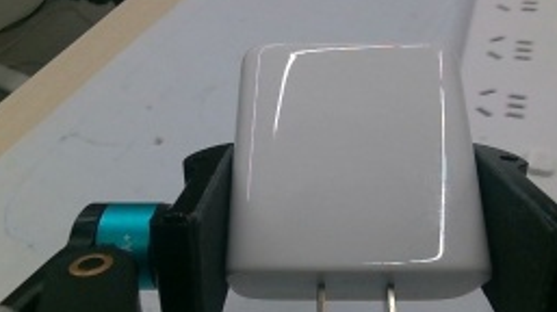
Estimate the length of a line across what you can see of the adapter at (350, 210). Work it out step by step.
True span ≈ 4.9 cm
Edges: (230, 210), (480, 210)
Apparent span = 480 − 230 = 250 px
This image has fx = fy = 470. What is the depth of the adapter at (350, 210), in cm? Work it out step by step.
Depth = focal length × true span ÷ apparent span = 470 × 4.9 ÷ 250 = 9.2 cm
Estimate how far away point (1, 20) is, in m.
1.661
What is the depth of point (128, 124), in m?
0.308
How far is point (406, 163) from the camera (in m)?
0.095
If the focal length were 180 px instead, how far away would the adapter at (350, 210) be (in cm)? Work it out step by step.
Depth = focal length × true span ÷ apparent span = 180 × 4.9 ÷ 250 = 3.5 cm
